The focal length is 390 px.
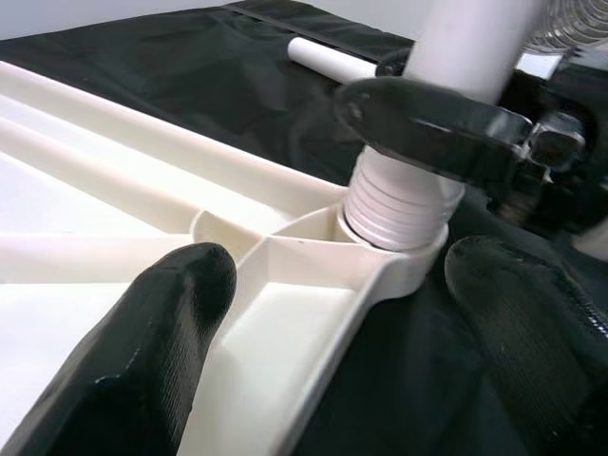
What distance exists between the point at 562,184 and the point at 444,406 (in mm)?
100

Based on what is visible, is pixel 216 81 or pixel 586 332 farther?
pixel 216 81

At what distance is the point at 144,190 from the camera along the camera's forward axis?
207 mm

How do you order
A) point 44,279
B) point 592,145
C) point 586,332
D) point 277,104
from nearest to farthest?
point 586,332 < point 592,145 < point 44,279 < point 277,104

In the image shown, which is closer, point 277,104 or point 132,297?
point 132,297

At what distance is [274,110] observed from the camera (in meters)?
0.324

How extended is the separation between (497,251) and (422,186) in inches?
3.13

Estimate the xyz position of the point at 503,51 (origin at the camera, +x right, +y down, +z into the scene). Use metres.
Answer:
(0.063, -0.057, 0.125)

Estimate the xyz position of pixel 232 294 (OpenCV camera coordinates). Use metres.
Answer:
(-0.019, 0.017, 0.097)

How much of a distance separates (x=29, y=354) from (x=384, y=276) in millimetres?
154

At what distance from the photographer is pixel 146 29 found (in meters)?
0.438

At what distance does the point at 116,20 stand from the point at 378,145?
46.9 cm

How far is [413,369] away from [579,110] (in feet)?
0.389

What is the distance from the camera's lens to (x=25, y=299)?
0.554 ft

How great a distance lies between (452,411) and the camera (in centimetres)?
15.8

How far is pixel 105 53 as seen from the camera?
1.224 feet

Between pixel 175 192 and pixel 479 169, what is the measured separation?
15.1cm

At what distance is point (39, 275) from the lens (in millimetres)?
174

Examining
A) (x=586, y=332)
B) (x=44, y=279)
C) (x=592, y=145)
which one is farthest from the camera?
(x=44, y=279)

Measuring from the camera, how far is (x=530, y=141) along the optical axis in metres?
0.112

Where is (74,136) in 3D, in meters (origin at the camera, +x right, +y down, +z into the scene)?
(-0.151, -0.058, 0.245)

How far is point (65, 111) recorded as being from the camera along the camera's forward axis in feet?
0.823
